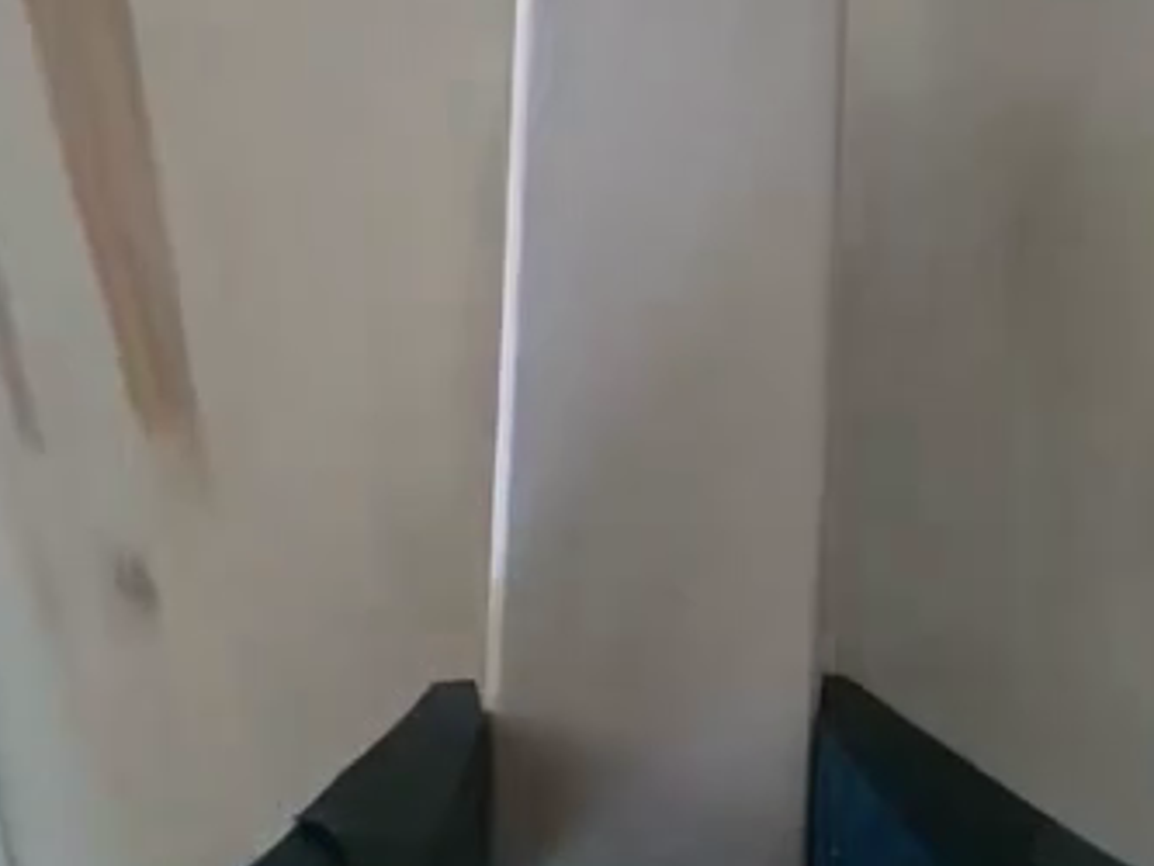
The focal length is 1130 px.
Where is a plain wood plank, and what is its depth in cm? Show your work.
Location: (649, 663)
Edges: (495, 540), (817, 553)
Size in the image = √((817 - 495)² + (553 - 540)²) = 322 px
Actual size ≈ 2.7 cm
Distance = focal length × actual size / size in the image = 1130 × 2.7 / 322 = 9.5 cm
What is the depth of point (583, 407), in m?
0.093
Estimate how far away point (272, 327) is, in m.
0.123
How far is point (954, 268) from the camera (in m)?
0.126
